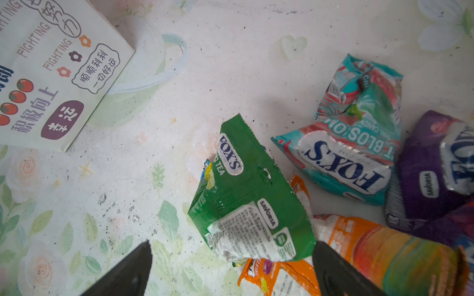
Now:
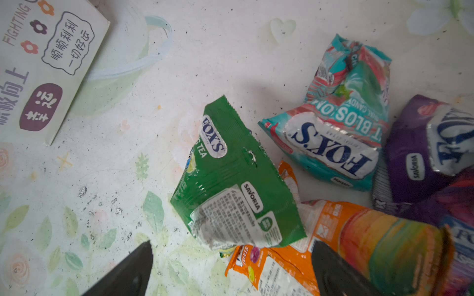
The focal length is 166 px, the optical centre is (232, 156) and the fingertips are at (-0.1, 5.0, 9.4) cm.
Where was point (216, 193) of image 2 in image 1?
[234, 209]
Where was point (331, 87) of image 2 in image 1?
[343, 105]
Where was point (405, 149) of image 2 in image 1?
[418, 167]
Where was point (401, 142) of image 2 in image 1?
[413, 160]
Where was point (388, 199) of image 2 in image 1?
[402, 214]
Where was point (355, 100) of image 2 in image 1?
[367, 121]
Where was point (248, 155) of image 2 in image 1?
[263, 172]
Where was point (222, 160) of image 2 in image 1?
[239, 177]
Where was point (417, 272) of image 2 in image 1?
[432, 292]
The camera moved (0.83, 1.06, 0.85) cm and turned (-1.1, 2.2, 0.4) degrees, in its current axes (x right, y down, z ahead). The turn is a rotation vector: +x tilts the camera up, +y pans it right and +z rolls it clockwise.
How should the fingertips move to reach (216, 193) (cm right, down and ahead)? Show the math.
Match in image 1: (234, 209)
Lens distortion: small, but non-square pixels can throw off triangulation
Estimated depth ≈ 11.7 cm
Right of the camera ≈ -1.1 cm
Down from the camera ≈ 2.4 cm
Offset = (right, down, depth) - fingertips = (-1.1, 2.4, 11.7) - (-0.1, 5.0, 9.4) = (-1.0, -2.6, 2.3) cm
Would the fingertips close on that exact spot? no
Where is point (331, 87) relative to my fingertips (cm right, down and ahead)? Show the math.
Match in image 1: (343, 105)
Lens distortion: small
With the camera's turn undone = (343, 105) rotated by (1.1, -2.2, -0.4) degrees = (334, 102)
Disparity in y = 102 - 87 = 15 px
Pixels from centre = 102 - 156 = -54 px
Depth = (focal length * move down - pixels from centre * move ahead) / disparity = (166 * 1.06 - (-54) * 0.85) / 15 = (175.96 - (-45.9)) / 15 = 221.86 / 15 = 14.8 cm
Right of the camera ≈ 8.8 cm
Down from the camera ≈ -5.8 cm
Offset = (right, down, depth) - fingertips = (8.8, -5.8, 14.8) - (-0.1, 5.0, 9.4) = (8.9, -10.8, 5.4) cm
Would the fingertips close on that exact spot? no
